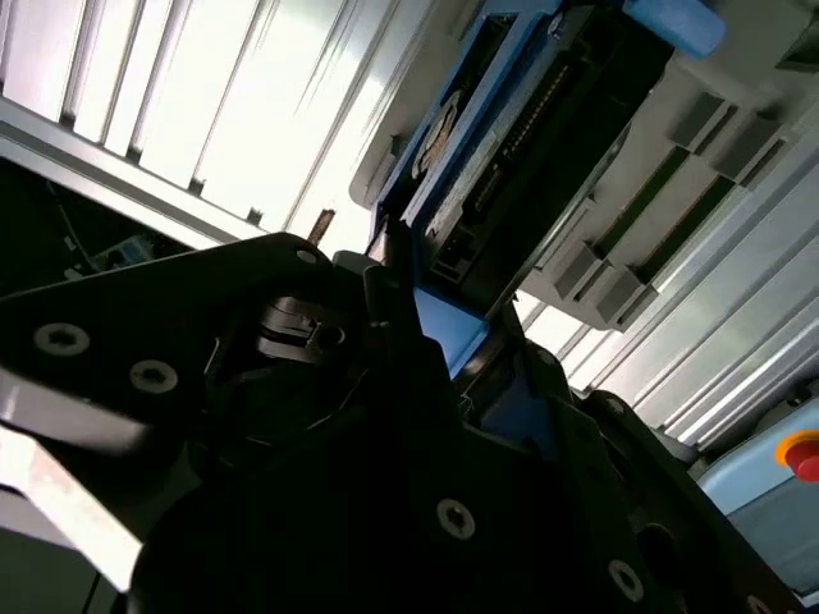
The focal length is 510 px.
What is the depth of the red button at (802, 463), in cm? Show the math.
Physical size ≈ 2.6 cm
Edge pixels: (802, 441), (802, 479)
Size in the image = 479 - 441 = 38 px
Distance = focal length * physical size / size in the image = 510 * 2.6 / 38 = 34.9 cm
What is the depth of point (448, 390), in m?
0.09
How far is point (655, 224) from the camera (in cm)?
31.5
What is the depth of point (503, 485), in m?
0.08
